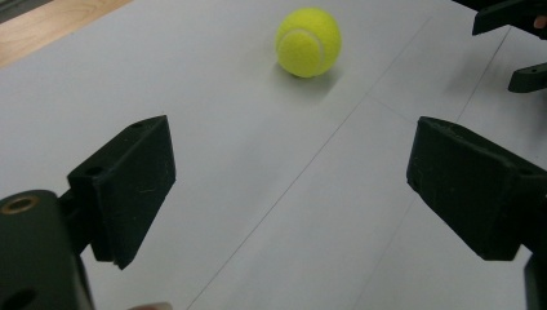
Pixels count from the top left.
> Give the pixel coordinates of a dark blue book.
No dark blue book in view, so I can't say.
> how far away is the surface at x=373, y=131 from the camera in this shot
0.281 m
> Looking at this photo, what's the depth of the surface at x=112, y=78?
0.284 m
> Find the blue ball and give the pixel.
I don't see a blue ball.
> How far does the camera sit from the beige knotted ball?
This photo doesn't show any beige knotted ball.
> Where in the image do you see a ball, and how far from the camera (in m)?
x=308, y=41, 0.255 m
